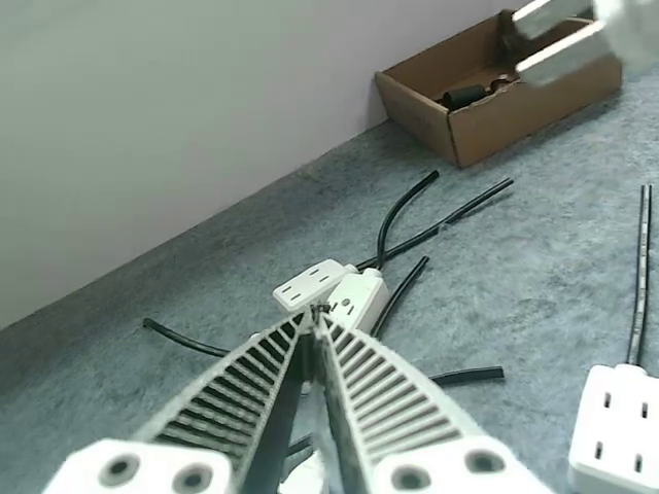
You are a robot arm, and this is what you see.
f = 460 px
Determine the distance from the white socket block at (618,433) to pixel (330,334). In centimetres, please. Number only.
12.7

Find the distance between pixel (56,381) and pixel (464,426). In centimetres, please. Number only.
36.6

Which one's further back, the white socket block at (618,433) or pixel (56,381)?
pixel (56,381)

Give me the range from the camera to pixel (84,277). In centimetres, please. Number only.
45.5

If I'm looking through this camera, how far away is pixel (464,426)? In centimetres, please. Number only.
7.9

